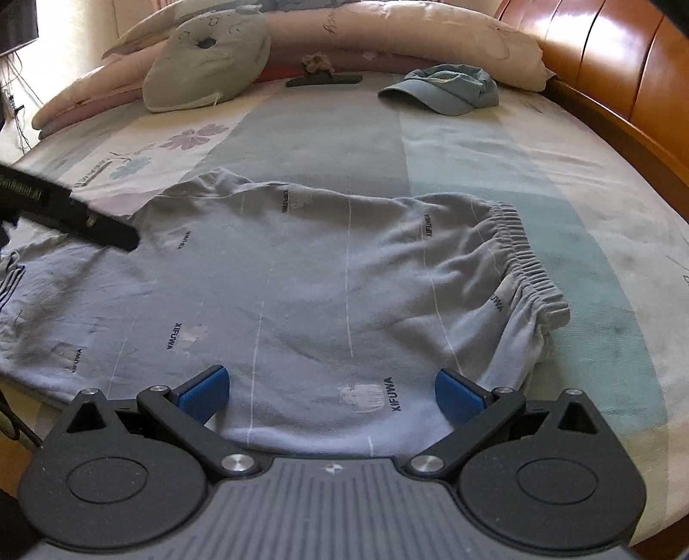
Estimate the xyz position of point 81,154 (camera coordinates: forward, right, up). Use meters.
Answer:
(0.469, -0.531, 0.299)

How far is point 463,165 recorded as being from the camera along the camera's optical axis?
304 millimetres

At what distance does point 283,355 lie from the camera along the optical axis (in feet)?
0.536

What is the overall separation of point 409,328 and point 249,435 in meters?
0.098

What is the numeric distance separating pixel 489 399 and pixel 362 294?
107mm

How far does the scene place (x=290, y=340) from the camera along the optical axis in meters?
0.169

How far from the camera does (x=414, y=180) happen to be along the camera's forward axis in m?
0.279

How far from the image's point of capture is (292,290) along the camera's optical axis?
19.2 centimetres

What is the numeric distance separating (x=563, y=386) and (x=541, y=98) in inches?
34.21

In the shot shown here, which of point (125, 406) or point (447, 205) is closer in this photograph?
point (125, 406)

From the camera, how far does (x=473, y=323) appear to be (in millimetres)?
161

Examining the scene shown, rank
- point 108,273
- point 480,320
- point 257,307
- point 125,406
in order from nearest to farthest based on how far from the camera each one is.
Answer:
1. point 125,406
2. point 480,320
3. point 257,307
4. point 108,273

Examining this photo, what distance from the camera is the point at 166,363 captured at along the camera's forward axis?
16.0cm

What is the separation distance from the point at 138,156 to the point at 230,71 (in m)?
0.288

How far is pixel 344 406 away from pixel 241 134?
39.4 cm

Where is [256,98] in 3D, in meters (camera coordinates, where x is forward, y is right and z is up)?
(0.532, -0.154, 0.388)

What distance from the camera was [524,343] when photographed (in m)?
0.138

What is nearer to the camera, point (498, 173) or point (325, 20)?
point (498, 173)

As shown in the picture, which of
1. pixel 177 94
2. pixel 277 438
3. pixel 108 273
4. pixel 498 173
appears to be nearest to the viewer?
pixel 277 438

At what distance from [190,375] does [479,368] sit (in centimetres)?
15.0

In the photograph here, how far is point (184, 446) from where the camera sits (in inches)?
2.44

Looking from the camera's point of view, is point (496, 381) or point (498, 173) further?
point (498, 173)

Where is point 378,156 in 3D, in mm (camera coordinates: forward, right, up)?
(317, 47, 149)
